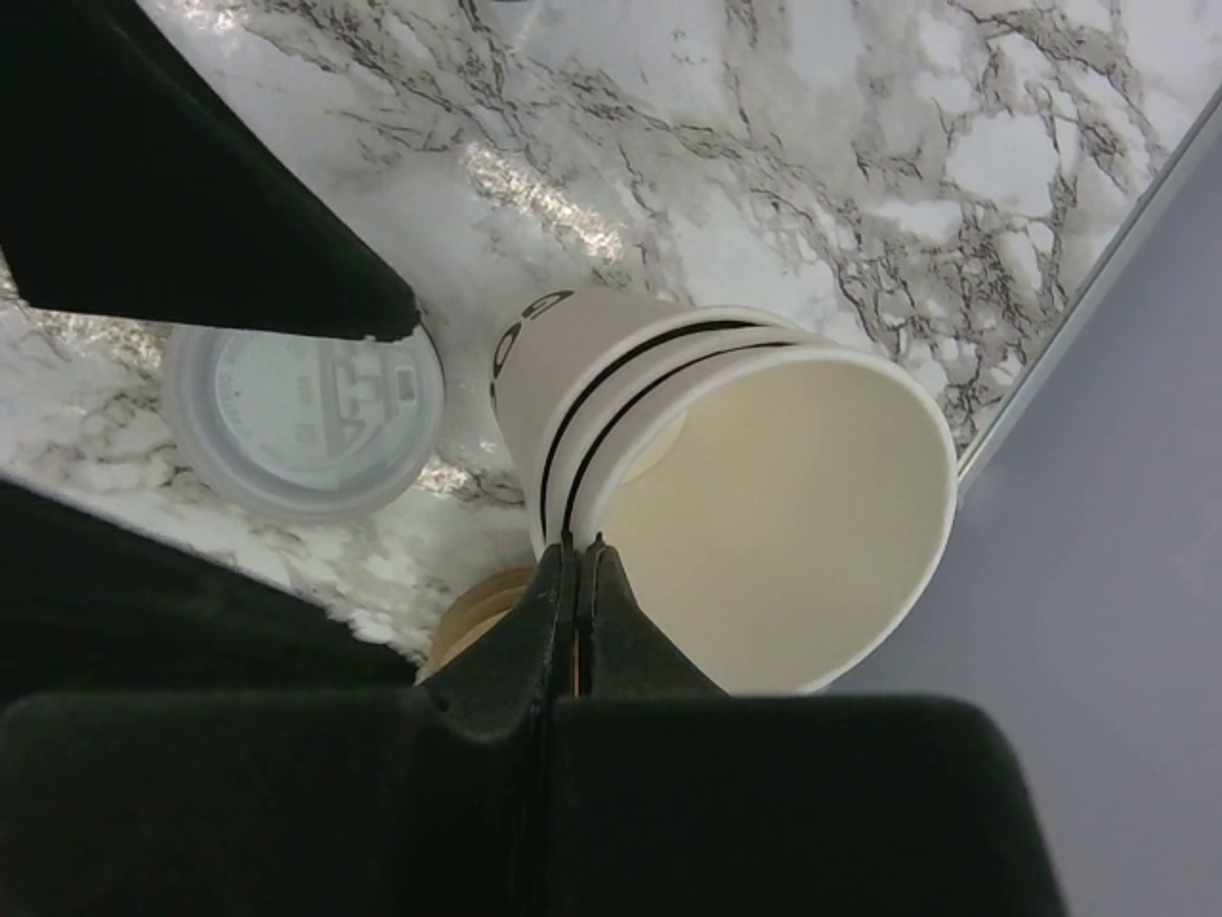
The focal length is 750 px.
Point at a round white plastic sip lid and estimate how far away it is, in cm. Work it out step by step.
Position in the image: (302, 428)
Opposite edges: (170, 424), (437, 426)
Size in the image = √((437 - 170)² + (426 - 424)²) = 267 px
True size ≈ 9.1 cm
Distance from the camera = focal length · true size / size in the image = 750 · 9.1 / 267 = 25.6 cm
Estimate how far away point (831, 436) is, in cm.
18.3
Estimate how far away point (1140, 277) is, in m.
0.367
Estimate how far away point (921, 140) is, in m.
0.308
